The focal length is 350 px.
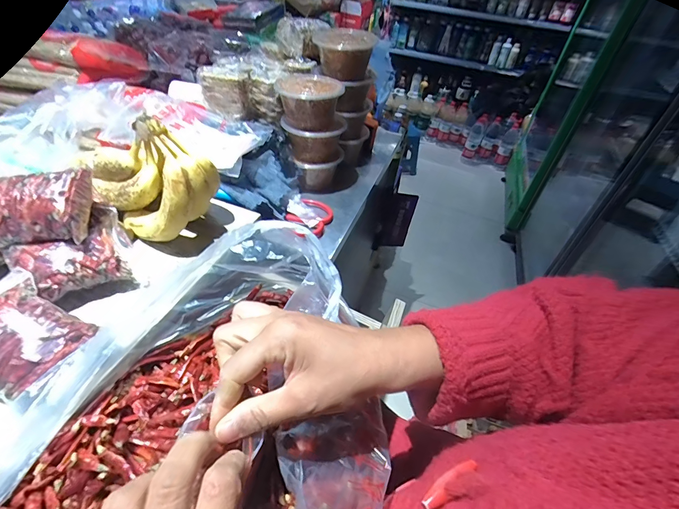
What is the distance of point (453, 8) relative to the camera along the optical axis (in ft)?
7.495

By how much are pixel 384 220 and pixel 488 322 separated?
2.640 ft

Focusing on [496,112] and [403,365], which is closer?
[403,365]

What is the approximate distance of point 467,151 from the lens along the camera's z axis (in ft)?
7.725

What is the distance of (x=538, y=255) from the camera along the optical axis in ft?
5.692

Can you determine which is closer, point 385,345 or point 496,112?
point 385,345

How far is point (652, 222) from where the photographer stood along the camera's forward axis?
1.871m

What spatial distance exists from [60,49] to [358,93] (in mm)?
561

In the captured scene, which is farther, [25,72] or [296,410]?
[25,72]

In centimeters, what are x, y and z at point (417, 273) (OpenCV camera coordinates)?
(37.1, 8.9, 165.4)

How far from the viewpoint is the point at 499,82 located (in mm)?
2325

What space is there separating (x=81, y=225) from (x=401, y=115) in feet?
4.000

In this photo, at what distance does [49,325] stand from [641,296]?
49.2 centimetres

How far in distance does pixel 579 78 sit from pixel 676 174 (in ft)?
2.427

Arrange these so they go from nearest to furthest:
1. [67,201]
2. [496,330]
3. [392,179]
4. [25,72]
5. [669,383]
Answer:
1. [669,383]
2. [496,330]
3. [67,201]
4. [25,72]
5. [392,179]

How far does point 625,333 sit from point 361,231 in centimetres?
85.7

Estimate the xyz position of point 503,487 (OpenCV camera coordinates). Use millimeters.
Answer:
(97, 138, 207)

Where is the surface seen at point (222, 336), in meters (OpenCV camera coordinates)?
(-0.085, 0.059, 0.253)

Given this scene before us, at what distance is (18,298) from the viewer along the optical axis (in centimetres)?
30.0

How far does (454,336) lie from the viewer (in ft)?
0.871

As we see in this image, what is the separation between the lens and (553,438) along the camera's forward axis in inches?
8.76

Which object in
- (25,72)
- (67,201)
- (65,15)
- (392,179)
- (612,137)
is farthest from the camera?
(612,137)

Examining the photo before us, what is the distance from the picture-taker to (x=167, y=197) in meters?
0.381
